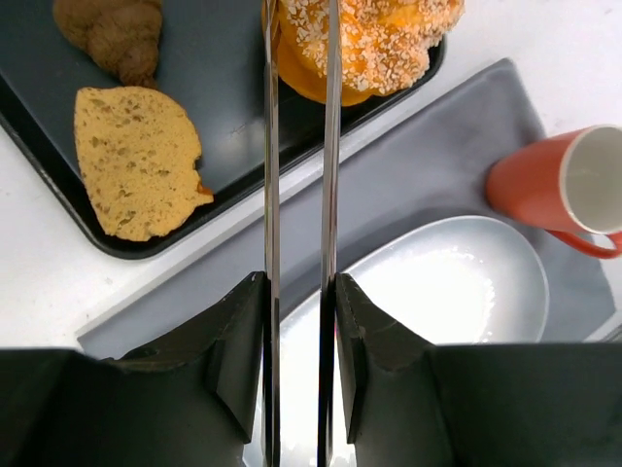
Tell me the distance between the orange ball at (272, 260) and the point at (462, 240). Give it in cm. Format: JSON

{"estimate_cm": null}

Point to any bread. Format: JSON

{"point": [374, 39]}

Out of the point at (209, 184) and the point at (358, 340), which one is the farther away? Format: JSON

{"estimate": "point at (209, 184)"}

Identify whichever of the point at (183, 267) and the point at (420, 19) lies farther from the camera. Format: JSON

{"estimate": "point at (183, 267)"}

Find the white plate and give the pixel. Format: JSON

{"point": [437, 292]}

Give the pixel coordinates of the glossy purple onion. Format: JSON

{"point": null}

